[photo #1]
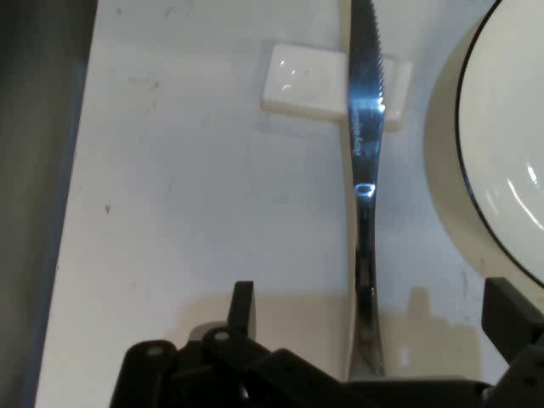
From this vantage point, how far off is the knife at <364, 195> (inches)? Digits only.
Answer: 10.1
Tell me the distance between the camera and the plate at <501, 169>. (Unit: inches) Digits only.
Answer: 9.5
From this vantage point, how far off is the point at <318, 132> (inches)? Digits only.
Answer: 10.7
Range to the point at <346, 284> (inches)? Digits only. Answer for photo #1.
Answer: 10.3
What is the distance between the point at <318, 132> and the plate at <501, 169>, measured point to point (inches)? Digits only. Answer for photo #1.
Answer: 3.5
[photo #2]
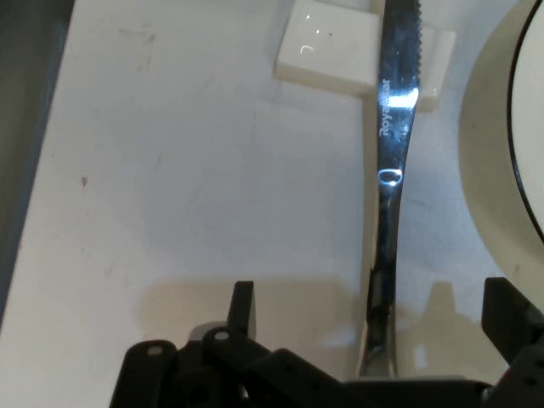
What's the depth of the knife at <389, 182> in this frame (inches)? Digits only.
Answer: 8.7
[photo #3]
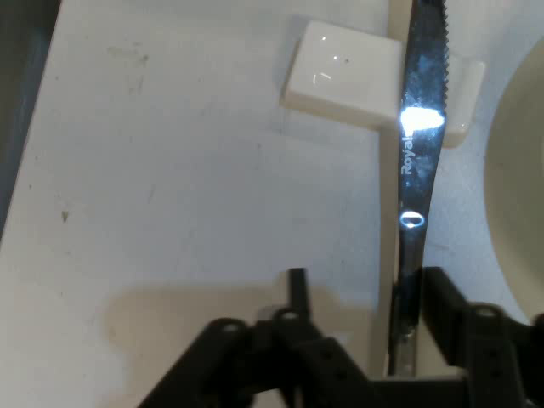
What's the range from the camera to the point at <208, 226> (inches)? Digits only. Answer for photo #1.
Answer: 11.0
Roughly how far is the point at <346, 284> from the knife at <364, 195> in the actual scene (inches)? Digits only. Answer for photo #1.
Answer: 1.8
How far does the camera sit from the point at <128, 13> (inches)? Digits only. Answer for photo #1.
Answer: 11.7
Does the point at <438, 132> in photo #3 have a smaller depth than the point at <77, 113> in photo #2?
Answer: Yes.
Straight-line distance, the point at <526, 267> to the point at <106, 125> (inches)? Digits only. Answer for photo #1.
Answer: 9.0
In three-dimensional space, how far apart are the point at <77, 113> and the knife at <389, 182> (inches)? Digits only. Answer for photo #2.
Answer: 6.0
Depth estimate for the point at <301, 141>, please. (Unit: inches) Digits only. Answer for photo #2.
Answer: 9.3
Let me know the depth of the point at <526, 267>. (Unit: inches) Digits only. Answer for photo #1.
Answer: 9.0
